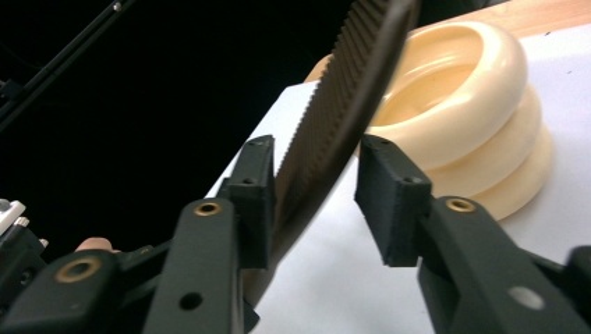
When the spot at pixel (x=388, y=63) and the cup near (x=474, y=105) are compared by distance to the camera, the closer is the spot at pixel (x=388, y=63).
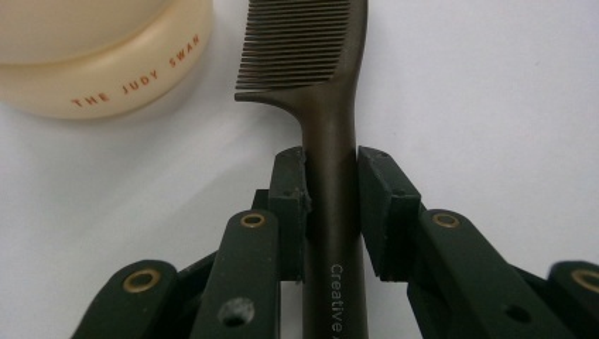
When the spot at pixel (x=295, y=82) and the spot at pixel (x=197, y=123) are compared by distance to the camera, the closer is the spot at pixel (x=295, y=82).
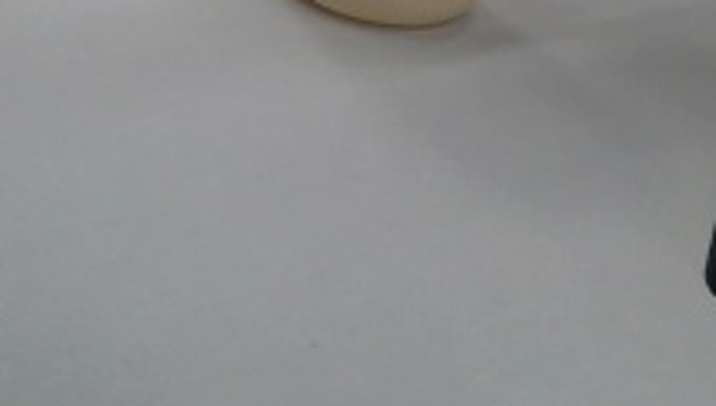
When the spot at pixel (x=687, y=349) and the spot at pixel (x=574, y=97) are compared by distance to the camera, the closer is the spot at pixel (x=687, y=349).
